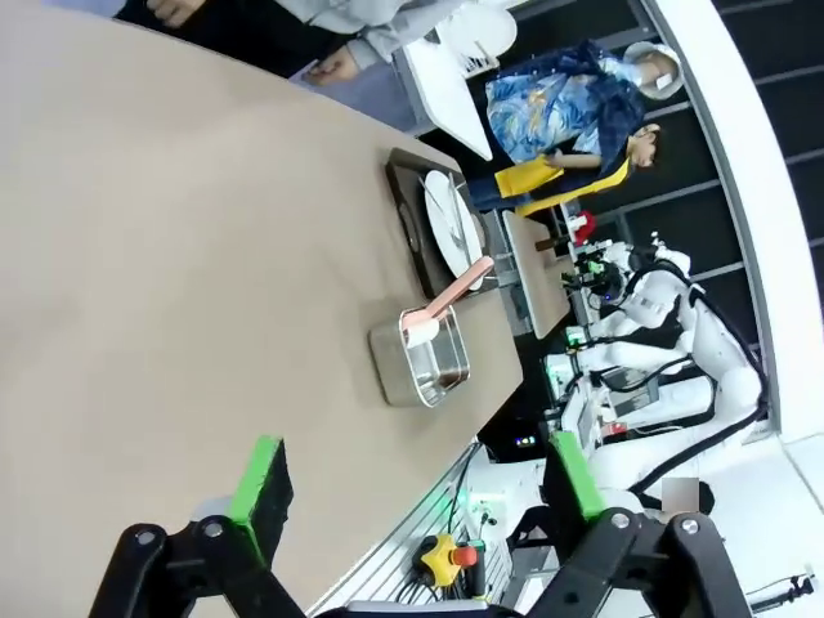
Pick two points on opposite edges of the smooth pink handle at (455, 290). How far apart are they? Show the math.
True size ≈ 10.5 cm
Edges: (432, 314), (488, 258)
Size in the image = √((488 − 432)² + (314 − 258)²) = 79 px
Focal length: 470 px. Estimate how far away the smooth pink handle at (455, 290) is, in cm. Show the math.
Distance = focal length × true size ÷ size in the image = 470 × 10.5 ÷ 79 = 62.5 cm
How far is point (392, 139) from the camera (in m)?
0.829
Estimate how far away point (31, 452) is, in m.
0.211
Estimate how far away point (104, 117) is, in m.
0.311
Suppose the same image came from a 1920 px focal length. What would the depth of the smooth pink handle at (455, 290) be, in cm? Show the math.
Distance = focal length × true size ÷ size in the image = 1920 × 10.5 ÷ 79 = 255.2 cm
